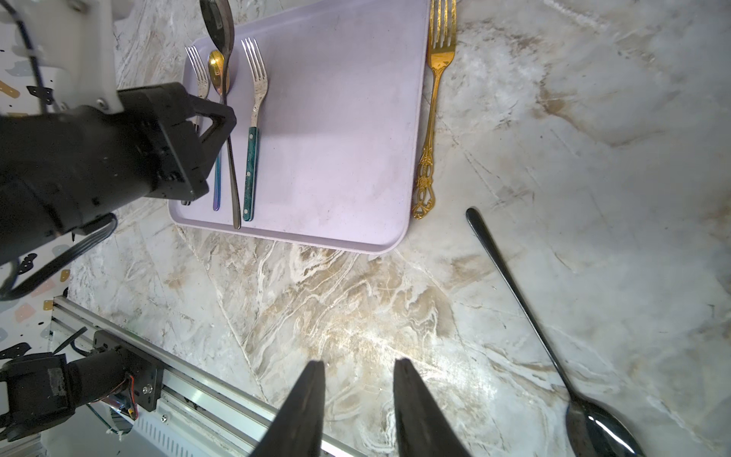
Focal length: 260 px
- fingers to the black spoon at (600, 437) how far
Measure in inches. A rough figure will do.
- It measures 8 in.
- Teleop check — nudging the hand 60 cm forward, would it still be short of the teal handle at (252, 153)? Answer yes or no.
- No.
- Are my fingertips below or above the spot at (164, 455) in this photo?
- In the photo, the fingertips are above the spot at (164, 455).
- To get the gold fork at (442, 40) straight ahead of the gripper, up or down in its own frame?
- It's up.
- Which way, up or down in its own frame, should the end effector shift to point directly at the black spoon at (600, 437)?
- It's down in the gripper's frame.
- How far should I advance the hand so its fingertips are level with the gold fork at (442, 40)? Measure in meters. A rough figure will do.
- Looks like 0.24 m.
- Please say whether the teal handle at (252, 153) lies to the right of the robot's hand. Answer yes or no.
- No.
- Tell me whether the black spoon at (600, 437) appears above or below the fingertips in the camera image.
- In the camera image, the black spoon at (600, 437) is below the fingertips.
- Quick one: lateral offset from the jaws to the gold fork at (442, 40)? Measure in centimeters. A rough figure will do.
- Close to 8 cm right.
